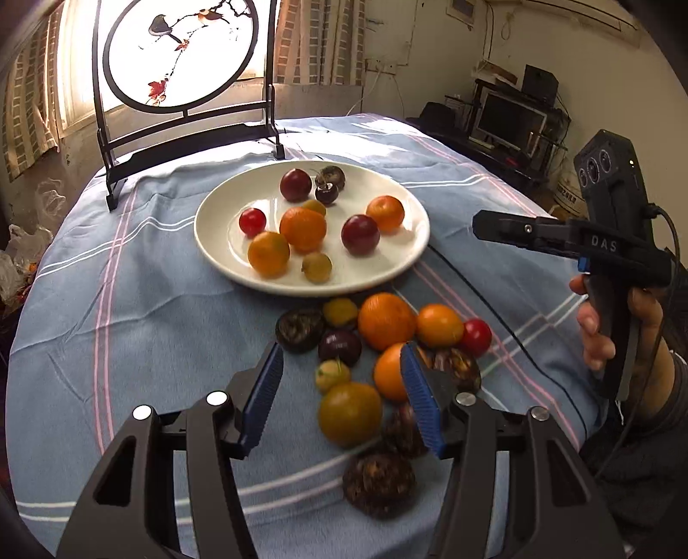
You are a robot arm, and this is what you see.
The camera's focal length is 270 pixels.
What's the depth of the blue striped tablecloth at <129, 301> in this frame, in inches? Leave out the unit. 8
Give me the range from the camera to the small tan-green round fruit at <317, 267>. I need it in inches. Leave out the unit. 9
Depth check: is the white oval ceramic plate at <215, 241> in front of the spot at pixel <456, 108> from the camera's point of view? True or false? True
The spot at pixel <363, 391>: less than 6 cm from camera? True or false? False
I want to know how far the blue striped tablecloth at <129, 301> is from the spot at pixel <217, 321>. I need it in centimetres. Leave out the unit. 11
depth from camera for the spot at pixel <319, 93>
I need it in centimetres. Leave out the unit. 103
